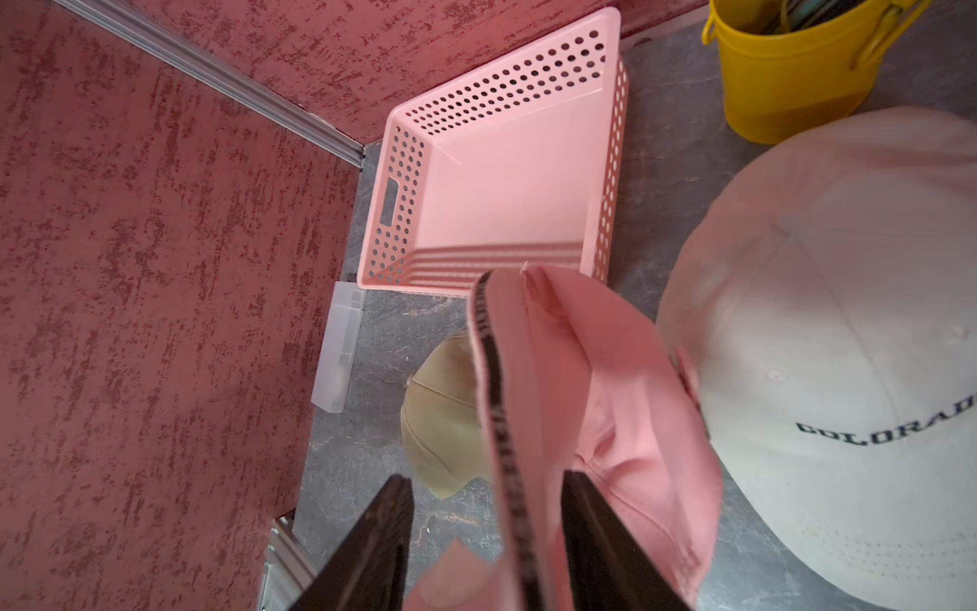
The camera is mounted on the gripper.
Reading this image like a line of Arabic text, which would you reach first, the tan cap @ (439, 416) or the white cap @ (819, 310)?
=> The white cap.
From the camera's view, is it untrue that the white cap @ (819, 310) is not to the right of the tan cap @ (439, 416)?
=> Yes.
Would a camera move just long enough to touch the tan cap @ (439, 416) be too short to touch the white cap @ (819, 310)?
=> No.
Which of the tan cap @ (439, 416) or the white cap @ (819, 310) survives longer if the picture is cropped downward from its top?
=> The tan cap.
